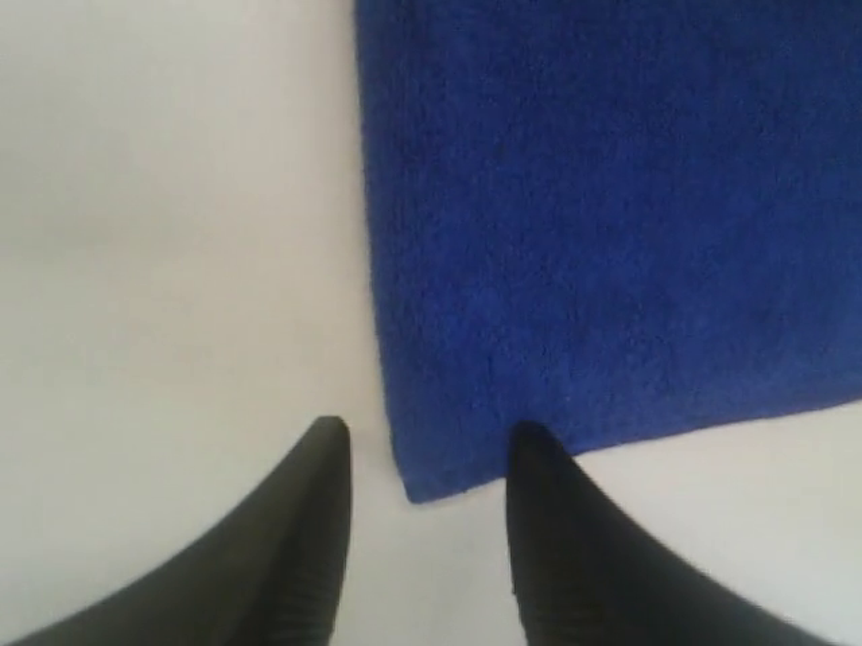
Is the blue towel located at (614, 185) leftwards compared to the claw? No.
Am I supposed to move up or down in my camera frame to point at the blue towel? Up.
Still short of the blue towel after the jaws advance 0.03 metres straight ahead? Yes.
